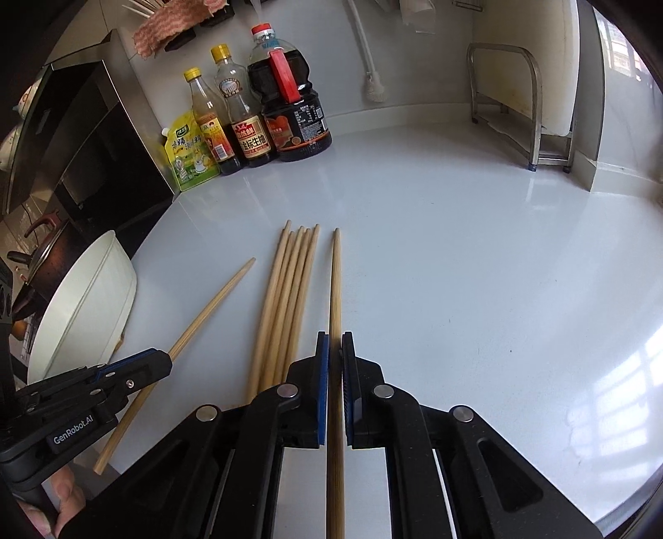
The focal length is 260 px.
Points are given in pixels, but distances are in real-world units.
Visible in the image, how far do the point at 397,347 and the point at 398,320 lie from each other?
20 mm

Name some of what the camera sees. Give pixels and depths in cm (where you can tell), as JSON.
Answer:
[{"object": "tub", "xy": [83, 299]}, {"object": "chopstick", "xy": [336, 282], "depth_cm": 18.8}]

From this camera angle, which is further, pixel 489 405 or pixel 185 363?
pixel 185 363

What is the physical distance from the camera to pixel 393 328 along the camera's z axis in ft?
0.54

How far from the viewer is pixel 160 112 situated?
384mm

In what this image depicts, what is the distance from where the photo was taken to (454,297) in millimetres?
165

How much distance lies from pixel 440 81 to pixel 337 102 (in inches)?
7.97

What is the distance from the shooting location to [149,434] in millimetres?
148

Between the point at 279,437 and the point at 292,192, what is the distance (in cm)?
30.9

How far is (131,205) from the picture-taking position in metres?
0.50

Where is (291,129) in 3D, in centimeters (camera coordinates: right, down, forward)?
(-6.7, -24.4, 34.9)

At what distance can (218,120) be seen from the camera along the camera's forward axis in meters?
0.37

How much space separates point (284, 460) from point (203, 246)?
10.72 inches

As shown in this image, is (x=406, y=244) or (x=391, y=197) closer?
(x=406, y=244)

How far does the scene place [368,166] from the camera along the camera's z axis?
1.033 feet

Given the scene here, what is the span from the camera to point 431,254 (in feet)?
0.64

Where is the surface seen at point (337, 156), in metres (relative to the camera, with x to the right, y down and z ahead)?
(0.006, -0.197, 0.363)

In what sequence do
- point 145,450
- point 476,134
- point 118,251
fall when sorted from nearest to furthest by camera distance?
point 145,450
point 118,251
point 476,134
